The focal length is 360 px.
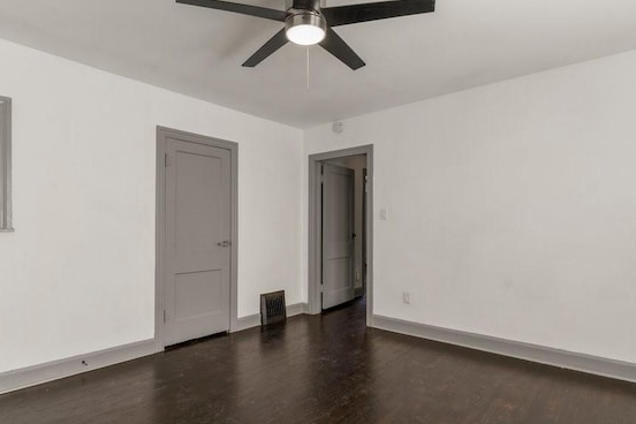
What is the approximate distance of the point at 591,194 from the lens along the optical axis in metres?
2.98

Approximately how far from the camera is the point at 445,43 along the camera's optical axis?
269 cm

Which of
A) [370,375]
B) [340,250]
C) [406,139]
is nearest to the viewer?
[370,375]

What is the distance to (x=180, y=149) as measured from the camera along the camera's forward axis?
3.66 m

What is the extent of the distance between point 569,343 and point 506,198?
1.34m

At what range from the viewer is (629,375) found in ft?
9.15

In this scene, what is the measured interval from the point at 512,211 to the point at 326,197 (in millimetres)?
2417

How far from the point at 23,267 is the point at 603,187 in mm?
4569

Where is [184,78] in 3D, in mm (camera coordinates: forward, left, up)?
(3310, 1235, 1230)

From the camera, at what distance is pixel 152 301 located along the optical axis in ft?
11.1

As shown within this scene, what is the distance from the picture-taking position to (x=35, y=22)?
7.80 feet

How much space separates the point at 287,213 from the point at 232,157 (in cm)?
111

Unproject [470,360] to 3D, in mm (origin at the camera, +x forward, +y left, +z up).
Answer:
(3227, -1374, -1338)

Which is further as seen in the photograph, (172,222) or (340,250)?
(340,250)

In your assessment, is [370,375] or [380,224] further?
[380,224]

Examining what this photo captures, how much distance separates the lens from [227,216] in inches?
160

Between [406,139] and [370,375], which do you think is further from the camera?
[406,139]

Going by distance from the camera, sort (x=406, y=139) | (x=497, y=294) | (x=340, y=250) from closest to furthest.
(x=497, y=294), (x=406, y=139), (x=340, y=250)

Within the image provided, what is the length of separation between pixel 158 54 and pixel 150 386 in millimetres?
2579

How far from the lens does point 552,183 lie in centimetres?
316

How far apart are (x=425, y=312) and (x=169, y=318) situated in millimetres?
2666

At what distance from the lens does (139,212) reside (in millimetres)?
3328

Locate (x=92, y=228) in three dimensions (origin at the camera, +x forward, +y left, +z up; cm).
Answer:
(301, 193, -14)
